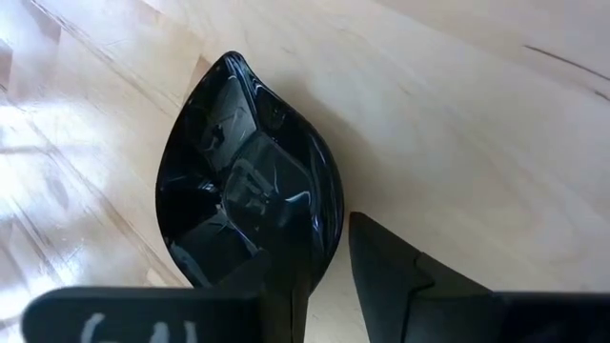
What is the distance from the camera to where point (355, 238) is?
95 mm

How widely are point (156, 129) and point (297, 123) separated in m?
0.116

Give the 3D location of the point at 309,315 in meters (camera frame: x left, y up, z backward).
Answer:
(-0.001, -0.066, -0.145)

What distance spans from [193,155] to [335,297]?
88 mm

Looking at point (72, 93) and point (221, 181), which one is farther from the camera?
point (72, 93)

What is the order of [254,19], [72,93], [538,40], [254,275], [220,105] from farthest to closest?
1. [72,93]
2. [254,19]
3. [220,105]
4. [538,40]
5. [254,275]

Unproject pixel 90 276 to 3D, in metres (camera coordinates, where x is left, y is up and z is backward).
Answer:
(0.168, -0.079, -0.237)

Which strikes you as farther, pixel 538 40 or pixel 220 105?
pixel 220 105

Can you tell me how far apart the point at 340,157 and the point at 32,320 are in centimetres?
10.9

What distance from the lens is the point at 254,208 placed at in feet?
0.412

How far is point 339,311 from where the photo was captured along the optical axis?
13.7 cm

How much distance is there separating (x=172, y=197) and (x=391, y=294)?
0.101m

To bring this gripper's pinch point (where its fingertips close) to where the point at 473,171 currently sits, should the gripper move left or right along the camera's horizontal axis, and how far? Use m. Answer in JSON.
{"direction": "right", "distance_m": 0.048}

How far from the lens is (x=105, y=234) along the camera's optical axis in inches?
8.76

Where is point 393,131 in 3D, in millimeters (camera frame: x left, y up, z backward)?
(-33, 17, -120)

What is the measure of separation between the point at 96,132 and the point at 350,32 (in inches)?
7.60

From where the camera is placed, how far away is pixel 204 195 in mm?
134

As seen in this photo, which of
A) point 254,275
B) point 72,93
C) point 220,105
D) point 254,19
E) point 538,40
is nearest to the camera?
point 254,275

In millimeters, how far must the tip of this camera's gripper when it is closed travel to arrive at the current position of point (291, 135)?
37

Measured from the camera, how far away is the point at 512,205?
10.3 centimetres

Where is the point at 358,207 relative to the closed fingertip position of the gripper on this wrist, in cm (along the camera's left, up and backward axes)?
(-1.1, 0.5, -1.9)

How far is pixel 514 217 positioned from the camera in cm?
10.3

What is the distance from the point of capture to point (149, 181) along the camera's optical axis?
194 millimetres

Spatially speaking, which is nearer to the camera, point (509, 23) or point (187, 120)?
point (509, 23)

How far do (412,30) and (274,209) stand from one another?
0.276ft

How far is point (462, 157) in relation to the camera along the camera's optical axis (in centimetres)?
10.9

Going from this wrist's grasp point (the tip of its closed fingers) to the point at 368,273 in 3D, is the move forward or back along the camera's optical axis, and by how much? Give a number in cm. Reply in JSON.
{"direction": "back", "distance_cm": 2.7}
